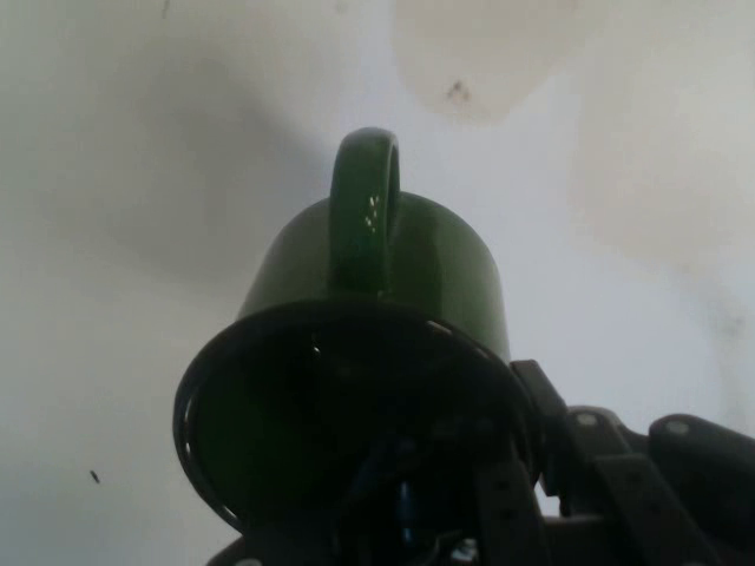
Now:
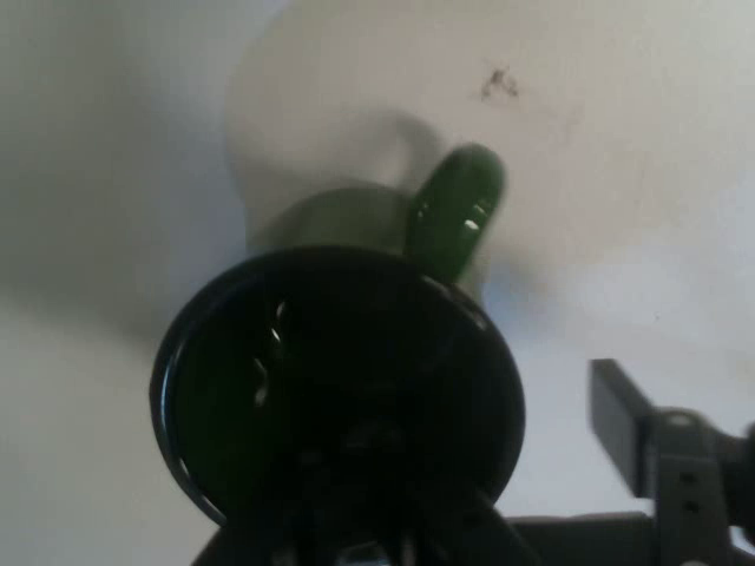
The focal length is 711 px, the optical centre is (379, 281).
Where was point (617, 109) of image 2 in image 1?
[528, 103]
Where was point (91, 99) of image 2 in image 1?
[217, 57]
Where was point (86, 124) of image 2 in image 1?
[211, 72]
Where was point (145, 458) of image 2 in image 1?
[199, 307]
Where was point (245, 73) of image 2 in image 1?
[311, 53]
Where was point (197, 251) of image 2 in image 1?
[261, 162]
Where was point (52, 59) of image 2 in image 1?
[199, 30]
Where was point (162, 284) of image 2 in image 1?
[235, 182]
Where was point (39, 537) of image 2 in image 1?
[112, 361]
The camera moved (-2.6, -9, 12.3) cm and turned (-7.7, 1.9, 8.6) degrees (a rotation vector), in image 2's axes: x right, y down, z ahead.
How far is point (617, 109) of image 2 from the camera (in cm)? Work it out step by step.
Same point in image 1: (528, 103)
Lens distortion: small
Without the rotation = (528, 103) rotated by (7.7, -1.9, -8.6) degrees = (473, -21)
Parallax in x = 473 - 617 = -144 px
Pixels from centre = 473 - 379 = 94 px
Depth = (focal length * move right - pixels from centre * move ahead) / parallax = (711 * (-2.6) - 94 * 12.3) / (-144) = (-1848.6 - 1156.2) / (-144) = -3004.8 / (-144) = 20.9 cm
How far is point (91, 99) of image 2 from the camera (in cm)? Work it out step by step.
Same point in image 1: (217, 57)
Lens distortion: small
Without the rotation = (217, 57) rotated by (7.7, -1.9, -8.6) degrees = (142, -25)
Parallax in y = -25 - 99 = -124 px
Pixels from centre = -25 - 281 = -306 px
Depth = (focal length * move down - pixels from centre * move ahead) / parallax = (711 * (-9) - (-306) * 12.3) / (-124) = (-6399 - (-3763.8)) / (-124) = -2635.2 / (-124) = 21.3 cm
